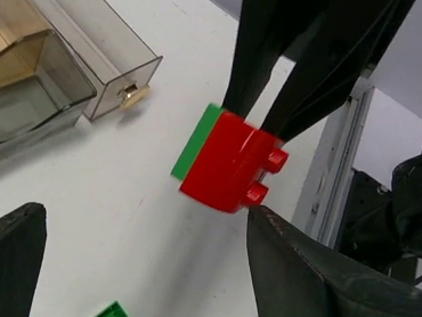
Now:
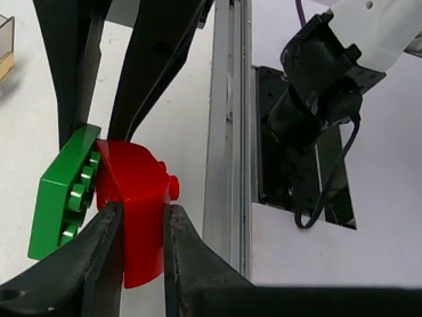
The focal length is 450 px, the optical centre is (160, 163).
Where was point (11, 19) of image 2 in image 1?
[160, 58]
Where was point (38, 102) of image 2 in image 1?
[152, 135]
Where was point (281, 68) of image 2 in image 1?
[382, 181]
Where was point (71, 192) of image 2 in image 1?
moved
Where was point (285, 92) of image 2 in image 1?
[382, 207]
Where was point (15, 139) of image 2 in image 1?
[123, 162]
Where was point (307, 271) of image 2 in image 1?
out of view
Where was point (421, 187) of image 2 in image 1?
out of view
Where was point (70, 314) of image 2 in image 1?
on the gripper
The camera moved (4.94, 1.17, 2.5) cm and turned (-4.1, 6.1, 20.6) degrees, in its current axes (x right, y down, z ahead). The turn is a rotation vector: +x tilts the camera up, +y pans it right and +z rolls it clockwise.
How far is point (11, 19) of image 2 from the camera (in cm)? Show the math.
In image 1: (160, 58)
Lens distortion: small
Without the rotation = (160, 58) rotated by (4.1, -6.1, -20.6) degrees = (68, 38)
Disparity in x = 68 − 11 = 57 px
Pixels from centre = 68 − 160 = -92 px
Depth = (focal length × move right − pixels from centre × move ahead) ÷ disparity = (450 × 4.94 − (-92) × 2.5) ÷ 57 = (2223 − (-230)) ÷ 57 = 2453 ÷ 57 = 43.0 cm
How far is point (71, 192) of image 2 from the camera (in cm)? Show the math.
In image 1: it moved, so can't triangulate
Estimated depth ≈ 15.0 cm
